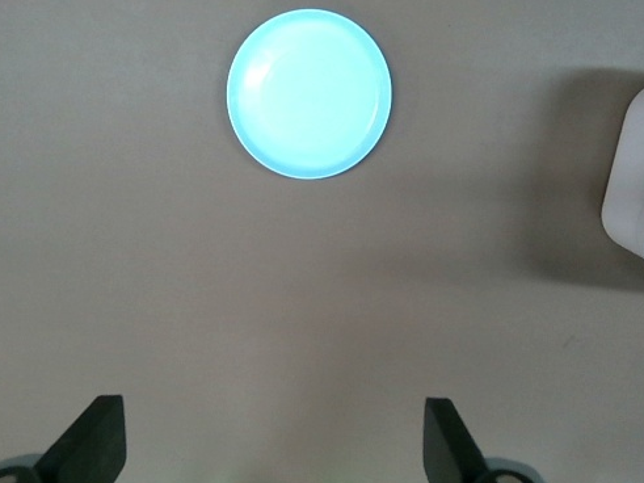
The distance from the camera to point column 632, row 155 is 55.1 centimeters.
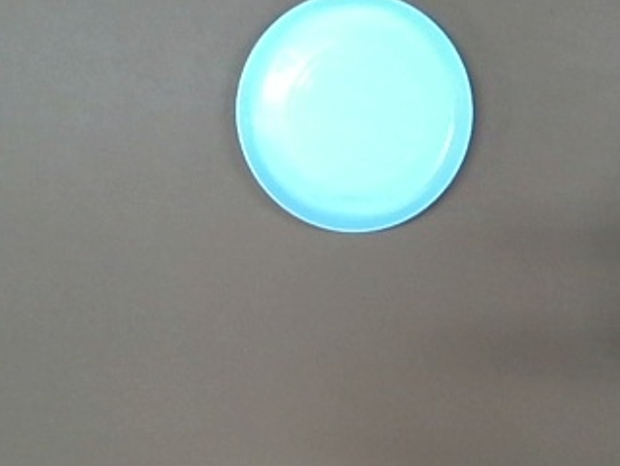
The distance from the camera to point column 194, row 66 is 61.8 centimeters.
